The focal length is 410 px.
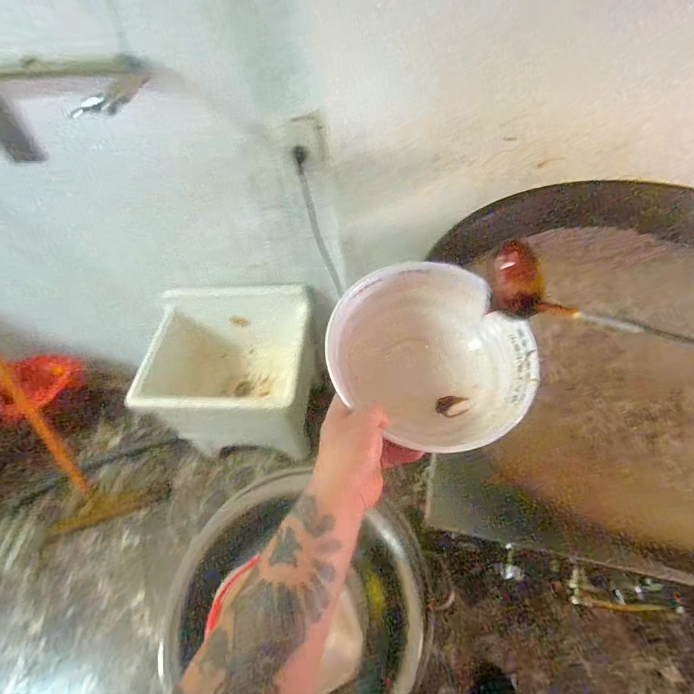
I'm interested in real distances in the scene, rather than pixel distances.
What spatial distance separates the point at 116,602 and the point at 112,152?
1.394 m

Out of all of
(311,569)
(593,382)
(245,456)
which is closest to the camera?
(311,569)

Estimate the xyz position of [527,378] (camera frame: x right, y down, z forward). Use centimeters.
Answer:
(18.1, 3.2, 41.0)

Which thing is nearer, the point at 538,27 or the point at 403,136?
the point at 538,27

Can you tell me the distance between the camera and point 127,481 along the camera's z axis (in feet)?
5.685

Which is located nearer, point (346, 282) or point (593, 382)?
point (593, 382)

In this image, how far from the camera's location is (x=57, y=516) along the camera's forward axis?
62.54 inches

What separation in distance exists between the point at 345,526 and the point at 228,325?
4.117 feet

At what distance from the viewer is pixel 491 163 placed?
916 mm

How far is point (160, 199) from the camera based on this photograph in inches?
48.67

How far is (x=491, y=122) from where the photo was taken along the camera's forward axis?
86.5cm

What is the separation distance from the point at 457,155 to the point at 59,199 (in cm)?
117.3

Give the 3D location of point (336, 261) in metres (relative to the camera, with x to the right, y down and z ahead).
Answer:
(-0.029, -0.236, 1.136)

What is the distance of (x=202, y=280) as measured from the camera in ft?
4.631

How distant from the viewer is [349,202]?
1036 mm

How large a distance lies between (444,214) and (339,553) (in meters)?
0.888

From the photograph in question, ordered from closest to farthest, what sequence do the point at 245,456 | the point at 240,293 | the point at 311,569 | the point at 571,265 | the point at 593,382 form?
1. the point at 311,569
2. the point at 593,382
3. the point at 571,265
4. the point at 240,293
5. the point at 245,456

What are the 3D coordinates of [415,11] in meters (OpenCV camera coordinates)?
(0.128, -0.625, 0.761)

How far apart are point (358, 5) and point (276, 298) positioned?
2.788ft

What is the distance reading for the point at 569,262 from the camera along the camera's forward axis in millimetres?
775

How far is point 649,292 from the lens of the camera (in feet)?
2.419

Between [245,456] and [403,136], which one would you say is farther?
[245,456]

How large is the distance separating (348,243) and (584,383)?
0.676 m
